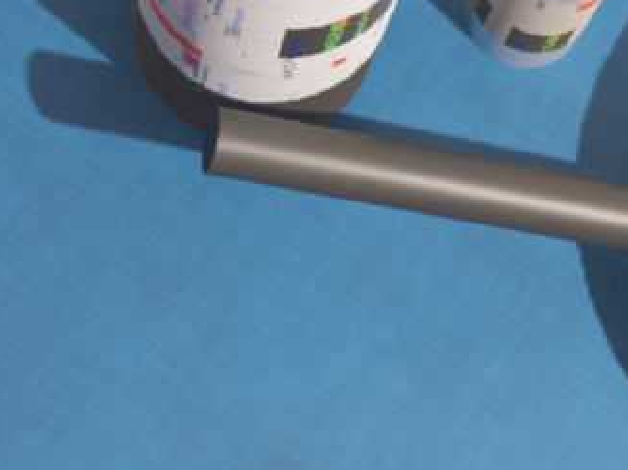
Taking depth into account, the surface at (273, 390) and the surface at (588, 240) are 117mm apart.
Relative to the camera, the surface at (490, 223) sits at a depth of 689mm.
The straight-line distance between the surface at (490, 223) and the surface at (120, 210) is 130mm.
From the lens, the surface at (45, 29) is about 740mm away.
Seen from the camera, the surface at (390, 27) lies at a depth of 757mm.
The surface at (93, 18) appears at a camera distance of 744mm.
